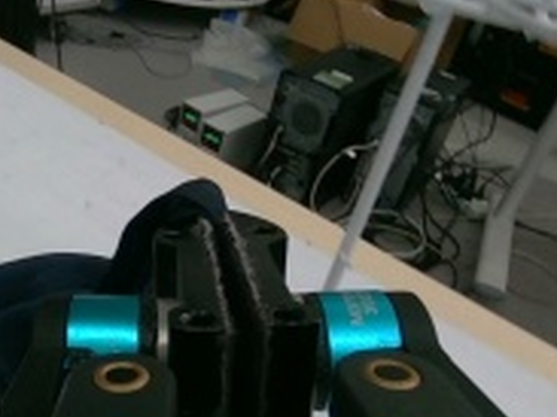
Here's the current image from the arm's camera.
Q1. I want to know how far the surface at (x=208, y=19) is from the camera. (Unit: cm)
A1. 302.9 cm

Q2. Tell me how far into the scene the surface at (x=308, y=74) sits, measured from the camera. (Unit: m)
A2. 1.638 m

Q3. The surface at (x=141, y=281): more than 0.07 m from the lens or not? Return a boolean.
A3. True

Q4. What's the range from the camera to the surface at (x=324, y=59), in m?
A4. 1.762 m

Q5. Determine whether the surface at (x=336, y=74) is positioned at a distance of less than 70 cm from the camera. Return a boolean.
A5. False

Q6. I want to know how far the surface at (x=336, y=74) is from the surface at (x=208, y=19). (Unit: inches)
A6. 59.8 in

